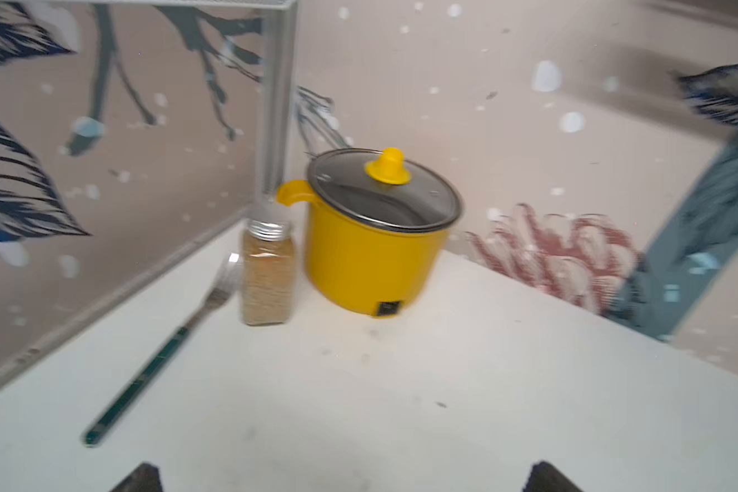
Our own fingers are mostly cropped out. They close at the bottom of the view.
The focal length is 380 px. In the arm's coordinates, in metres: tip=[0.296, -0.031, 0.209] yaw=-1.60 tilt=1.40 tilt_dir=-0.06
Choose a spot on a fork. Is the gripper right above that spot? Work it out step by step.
Fork: at (180, 334)
Going straight down, the gripper lands: below the image
Gap right in the image ≈ -0.115 m
Gap up in the image ≈ 0.204 m
Image right, in the arm's axes = (cos(yaw), sin(yaw)) = (cos(-1.60), sin(-1.60)) = (-0.029, -1.000)
Image up, in the arm's axes = (-sin(yaw), cos(yaw)) = (1.000, -0.029)
Move = gap right × image right + gap up × image up = -0.115 × (-0.029, -1.000) + 0.204 × (1.000, -0.029) = (0.207, 0.109) m
Target = tip + move = (0.296, -0.031) + (0.207, 0.109) = (0.503, 0.078) m
Distance to move = √(0.207² + 0.109²) = 0.234 m
Lined up (within 0.02 m)? 0.234 ≥ 0.02, so no
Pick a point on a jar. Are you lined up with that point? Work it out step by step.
Jar: at (268, 272)
Going straight down, the gripper lands: below the image
Gap right in the image ≈ -0.042 m
Gap up in the image ≈ 0.229 m
Image right, in the arm's axes = (cos(yaw), sin(yaw)) = (cos(-1.60), sin(-1.60)) = (-0.029, -1.000)
Image up, in the arm's axes = (-sin(yaw), cos(yaw)) = (1.000, -0.029)
Move = gap right × image right + gap up × image up = -0.042 × (-0.029, -1.000) + 0.229 × (1.000, -0.029) = (0.230, 0.035) m
Target = tip + move = (0.296, -0.031) + (0.230, 0.035) = (0.526, 0.004) m
Distance to move = √(0.230² + 0.035²) = 0.233 m
Lined up (within 0.02 m)? 0.233 ≥ 0.02, so no
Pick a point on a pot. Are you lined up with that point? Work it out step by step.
Pot: at (370, 243)
Going straight down, the gripper lands: below the image
Gap right in the image ≈ 0.049 m
Gap up in the image ≈ 0.259 m
Image right, in the arm's axes = (cos(yaw), sin(yaw)) = (cos(-1.60), sin(-1.60)) = (-0.029, -1.000)
Image up, in the arm's axes = (-sin(yaw), cos(yaw)) = (1.000, -0.029)
Move = gap right × image right + gap up × image up = 0.049 × (-0.029, -1.000) + 0.259 × (1.000, -0.029) = (0.258, -0.057) m
Target = tip + move = (0.296, -0.031) + (0.258, -0.057) = (0.554, -0.088) m
Distance to move = √(0.258² + (-0.057)²) = 0.264 m
Lined up (within 0.02 m)? 0.264 ≥ 0.02, so no
